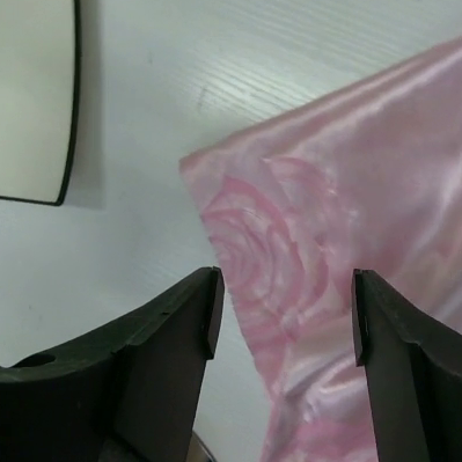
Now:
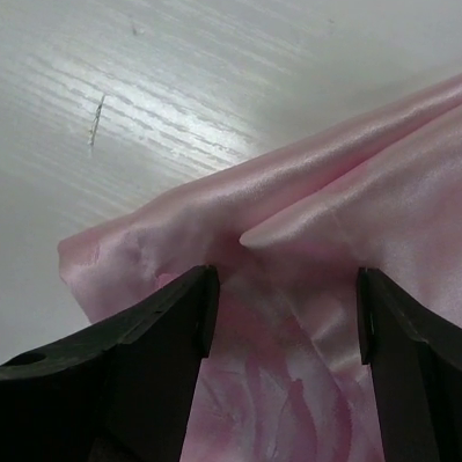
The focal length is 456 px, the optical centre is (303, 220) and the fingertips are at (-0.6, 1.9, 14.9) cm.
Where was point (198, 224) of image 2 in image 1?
[245, 150]
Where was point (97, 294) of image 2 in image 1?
[196, 183]
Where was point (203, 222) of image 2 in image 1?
[247, 150]
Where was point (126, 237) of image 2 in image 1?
[211, 156]
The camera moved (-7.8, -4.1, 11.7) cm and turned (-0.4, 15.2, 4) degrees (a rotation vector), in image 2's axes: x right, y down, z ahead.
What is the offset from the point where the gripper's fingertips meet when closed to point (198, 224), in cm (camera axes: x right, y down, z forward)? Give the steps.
In image 1: (245, 150)
Lens distortion: small
Without the rotation = (245, 150) rotated by (0.4, -15.2, -4) degrees = (109, 150)
Parallax in x = 109 - 198 = -89 px
Pixels from centre = 109 - 303 = -194 px
Depth = (focal length * move right - pixels from centre * move ahead) / parallax = (456 * (-7.8) - (-194) * 11.7) / (-89) = (-3556.8 - (-2269.8)) / (-89) = -1287 / (-89) = 14.5 cm
Right of the camera = (x - centre x) * depth / focal length = (198 - 303) * 14.5 / 456 = -3.3 cm
Down from the camera = (y - centre y) * depth / focal length = (224 - 220) * 14.5 / 456 = 0.1 cm
Offset = (right, down, depth) - fingertips = (-3.3, 0.1, 14.5) - (-0.6, 1.9, 14.9) = (-2.7, -1.8, -0.4) cm
Is that point where the fingertips would close? maybe
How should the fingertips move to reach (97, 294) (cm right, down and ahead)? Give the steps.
In image 1: (196, 183)
Lens distortion: small
Without the rotation = (196, 183) rotated by (0.4, -15.2, -4) degrees = (54, 189)
Parallax in y = 189 - 294 = -105 px
Pixels from centre = 189 - 220 = -31 px
Depth = (focal length * move down - pixels from centre * move ahead) / parallax = (456 * (-4.1) - (-31) * 11.7) / (-105) = (-1869.6 - (-362.7)) / (-105) = -1506.9 / (-105) = 14.4 cm
Right of the camera = (x - centre x) * depth / focal length = (97 - 303) * 14.4 / 456 = -6.5 cm
Down from the camera = (y - centre y) * depth / focal length = (294 - 220) * 14.4 / 456 = 2.3 cm
Offset = (right, down, depth) - fingertips = (-6.5, 2.3, 14.4) - (-0.6, 1.9, 14.9) = (-5.9, 0.4, -0.5) cm
Is that point where the fingertips would close? no
